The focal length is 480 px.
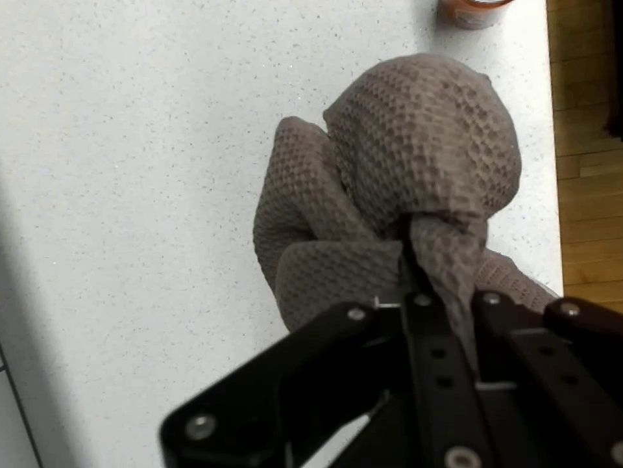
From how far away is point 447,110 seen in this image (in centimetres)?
14.3

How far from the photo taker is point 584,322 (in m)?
0.111

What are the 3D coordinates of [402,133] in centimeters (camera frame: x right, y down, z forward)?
(2.7, -3.0, 13.9)

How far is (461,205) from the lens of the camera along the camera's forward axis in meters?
0.133

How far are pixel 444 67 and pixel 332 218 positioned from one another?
0.060 m

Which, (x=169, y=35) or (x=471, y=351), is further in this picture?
(x=169, y=35)

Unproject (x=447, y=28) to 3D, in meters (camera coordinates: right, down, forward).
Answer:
(0.113, -0.171, 0.390)

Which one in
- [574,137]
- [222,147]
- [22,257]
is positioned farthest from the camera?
[574,137]

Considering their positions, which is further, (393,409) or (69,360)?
(69,360)

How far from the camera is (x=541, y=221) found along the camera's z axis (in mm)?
406

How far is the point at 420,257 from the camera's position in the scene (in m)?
0.136

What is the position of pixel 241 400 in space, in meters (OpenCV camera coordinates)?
(-0.013, 0.032, 0.093)

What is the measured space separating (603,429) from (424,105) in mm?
98

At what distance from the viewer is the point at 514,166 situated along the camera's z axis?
0.155 metres

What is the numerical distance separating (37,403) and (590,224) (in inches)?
46.88

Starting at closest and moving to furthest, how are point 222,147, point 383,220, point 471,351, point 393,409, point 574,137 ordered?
point 393,409 < point 471,351 < point 383,220 < point 222,147 < point 574,137

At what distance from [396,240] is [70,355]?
525 millimetres

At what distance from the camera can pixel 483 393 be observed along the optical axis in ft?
0.305

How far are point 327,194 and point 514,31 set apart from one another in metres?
0.312

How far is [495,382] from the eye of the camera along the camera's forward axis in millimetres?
105

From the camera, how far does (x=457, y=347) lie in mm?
98

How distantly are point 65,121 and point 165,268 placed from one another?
0.175m

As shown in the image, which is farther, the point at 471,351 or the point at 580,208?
the point at 580,208
